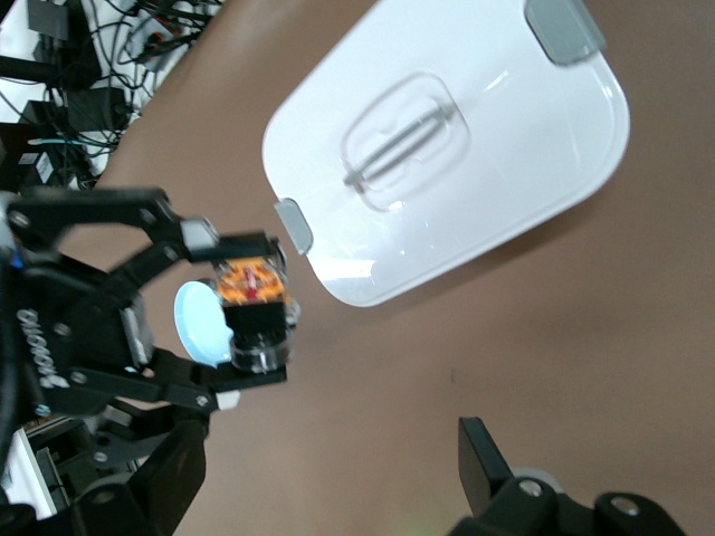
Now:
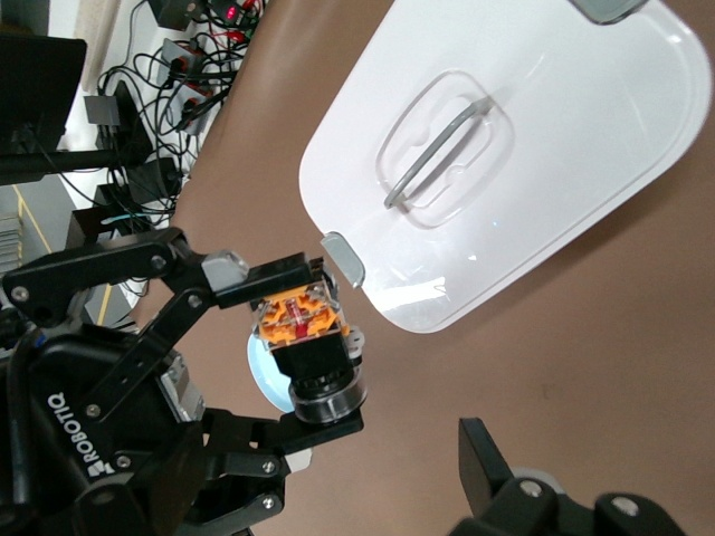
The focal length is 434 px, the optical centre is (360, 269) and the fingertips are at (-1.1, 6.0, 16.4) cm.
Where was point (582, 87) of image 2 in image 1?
[532, 113]
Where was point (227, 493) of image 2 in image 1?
[159, 419]
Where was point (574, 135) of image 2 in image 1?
[519, 153]
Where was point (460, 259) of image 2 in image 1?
[403, 244]
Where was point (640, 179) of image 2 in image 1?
[563, 201]
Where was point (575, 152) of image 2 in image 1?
[517, 168]
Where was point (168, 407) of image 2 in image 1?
[125, 336]
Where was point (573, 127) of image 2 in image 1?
[519, 146]
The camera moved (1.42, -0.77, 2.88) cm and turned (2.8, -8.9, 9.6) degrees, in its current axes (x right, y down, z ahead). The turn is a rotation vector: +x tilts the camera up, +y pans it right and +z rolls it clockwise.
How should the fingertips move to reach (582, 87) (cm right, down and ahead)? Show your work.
In image 1: (532, 113)
Lens distortion: small
Corrected for the turn = (532, 113) rotated by (-2.8, 8.9, -9.6) degrees = (582, 93)
Parallax in y = 93 - 87 = 6 px, too small to triangulate
Depth by eye ~ 28.3 cm
Right of the camera ~ 14.7 cm
Down from the camera ~ -12.0 cm
Offset = (right, down, depth) - fingertips = (14.7, -12.0, 28.3) - (-1.1, 6.0, 16.4) = (15.8, -18.0, 11.9) cm
Is that point where the fingertips would close? no
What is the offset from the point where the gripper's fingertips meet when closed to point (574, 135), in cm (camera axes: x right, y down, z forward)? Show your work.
In image 1: (519, 153)
Lens distortion: small
Corrected for the turn = (519, 153) rotated by (-2.8, 8.9, -9.6) degrees = (576, 136)
Parallax in x = 576 - 574 = 2 px, too small to triangulate
Depth by eye ~ 29.3 cm
Right of the camera ~ 14.7 cm
Down from the camera ~ -9.2 cm
Offset = (right, down, depth) - fingertips = (14.7, -9.2, 29.3) - (-1.1, 6.0, 16.4) = (15.8, -15.2, 12.9) cm
Is that point where the fingertips would close? no
